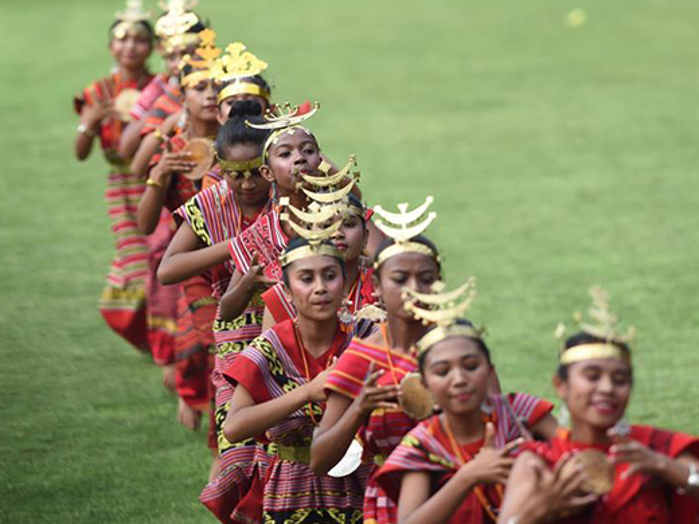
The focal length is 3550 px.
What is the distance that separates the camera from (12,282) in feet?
78.6

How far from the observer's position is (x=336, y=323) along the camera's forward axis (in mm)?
11930

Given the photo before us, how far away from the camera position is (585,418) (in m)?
9.09

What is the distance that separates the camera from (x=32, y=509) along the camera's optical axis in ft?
50.7

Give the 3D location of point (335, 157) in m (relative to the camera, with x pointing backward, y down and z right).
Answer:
(-29.86, -0.88, -0.12)

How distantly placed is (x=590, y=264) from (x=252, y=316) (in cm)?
935

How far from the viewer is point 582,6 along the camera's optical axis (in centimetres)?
4303

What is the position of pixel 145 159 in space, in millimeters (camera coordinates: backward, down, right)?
(-18500, -535, -1060)

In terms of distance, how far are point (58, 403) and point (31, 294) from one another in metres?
4.63

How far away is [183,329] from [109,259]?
680 centimetres

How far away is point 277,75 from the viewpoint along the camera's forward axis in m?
36.7

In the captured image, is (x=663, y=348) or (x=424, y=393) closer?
(x=424, y=393)

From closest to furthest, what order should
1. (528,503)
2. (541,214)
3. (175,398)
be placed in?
(528,503) → (175,398) → (541,214)

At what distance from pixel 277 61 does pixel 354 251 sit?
84.6 feet

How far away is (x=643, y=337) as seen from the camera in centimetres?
2023

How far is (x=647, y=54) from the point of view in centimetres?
3750

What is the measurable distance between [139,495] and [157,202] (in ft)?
6.47

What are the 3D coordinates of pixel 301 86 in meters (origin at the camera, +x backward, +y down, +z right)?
(-35.78, -1.77, -0.48)

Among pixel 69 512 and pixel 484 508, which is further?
pixel 69 512

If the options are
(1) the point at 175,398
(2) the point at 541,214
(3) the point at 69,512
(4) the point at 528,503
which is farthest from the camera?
(2) the point at 541,214

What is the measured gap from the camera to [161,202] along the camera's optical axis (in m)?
17.4

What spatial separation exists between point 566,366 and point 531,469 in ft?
1.25
